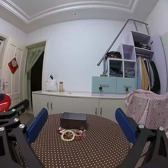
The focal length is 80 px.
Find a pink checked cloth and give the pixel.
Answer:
[153, 108]

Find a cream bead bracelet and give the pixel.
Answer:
[63,138]

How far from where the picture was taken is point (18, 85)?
1.725m

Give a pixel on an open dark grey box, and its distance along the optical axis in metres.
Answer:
(74, 120), 0.403 metres

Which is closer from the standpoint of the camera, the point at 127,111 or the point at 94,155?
the point at 94,155

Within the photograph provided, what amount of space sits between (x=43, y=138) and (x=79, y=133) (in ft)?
0.574

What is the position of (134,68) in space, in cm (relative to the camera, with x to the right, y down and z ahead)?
(85.1, -26.5, 120.3)

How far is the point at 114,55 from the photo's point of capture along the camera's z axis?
4.055ft

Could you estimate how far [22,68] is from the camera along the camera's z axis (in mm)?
1855

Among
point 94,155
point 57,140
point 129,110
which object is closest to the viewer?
point 94,155

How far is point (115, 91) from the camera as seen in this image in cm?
119.4

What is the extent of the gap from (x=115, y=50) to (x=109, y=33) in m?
0.432

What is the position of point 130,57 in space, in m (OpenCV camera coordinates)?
(0.866, -0.498, 1.347)

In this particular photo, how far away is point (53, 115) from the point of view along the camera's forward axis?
1.865ft

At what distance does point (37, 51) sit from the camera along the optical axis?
6.488ft

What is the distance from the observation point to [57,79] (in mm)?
1694

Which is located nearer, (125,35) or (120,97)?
(120,97)

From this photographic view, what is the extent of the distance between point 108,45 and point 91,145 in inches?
68.16

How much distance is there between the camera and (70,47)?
5.502ft

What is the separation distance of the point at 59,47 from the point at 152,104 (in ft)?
6.359

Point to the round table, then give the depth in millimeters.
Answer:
(95, 149), 255 millimeters
